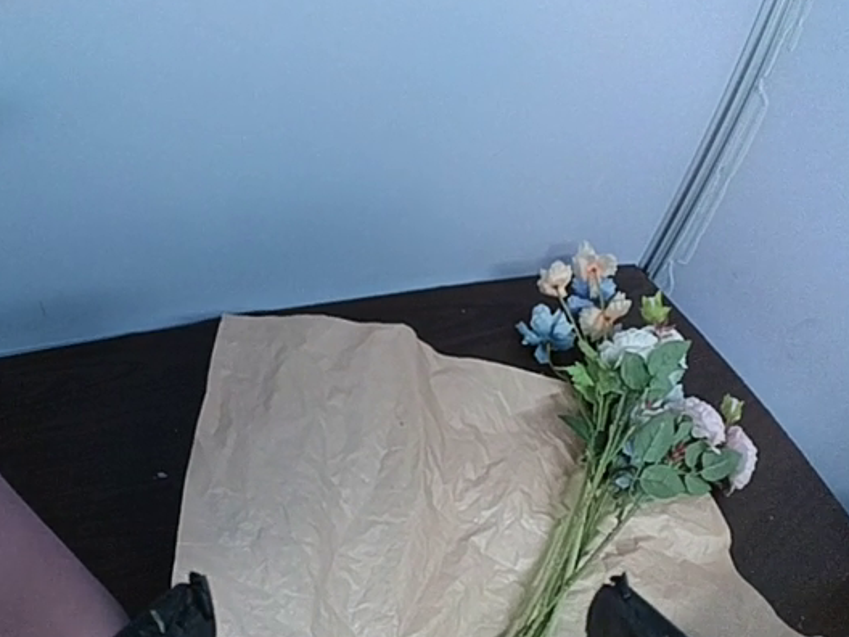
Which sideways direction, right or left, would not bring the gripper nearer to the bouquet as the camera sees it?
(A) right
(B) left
(B) left

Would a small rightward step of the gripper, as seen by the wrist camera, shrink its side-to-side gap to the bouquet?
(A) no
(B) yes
(B) yes

